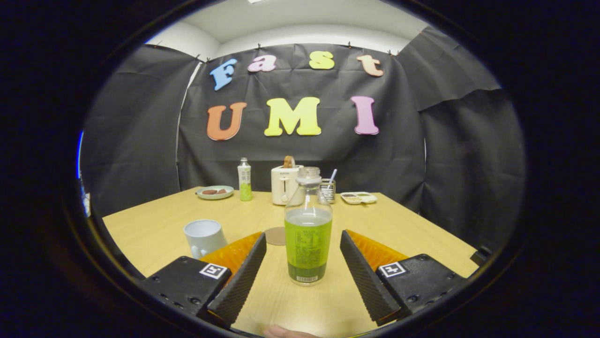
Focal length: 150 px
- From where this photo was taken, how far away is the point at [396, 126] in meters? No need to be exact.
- 0.82 metres
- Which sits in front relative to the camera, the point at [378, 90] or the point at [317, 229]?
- the point at [317, 229]
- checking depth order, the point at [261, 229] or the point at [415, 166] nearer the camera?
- the point at [261, 229]
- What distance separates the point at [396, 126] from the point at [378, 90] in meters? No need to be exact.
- 0.31 metres
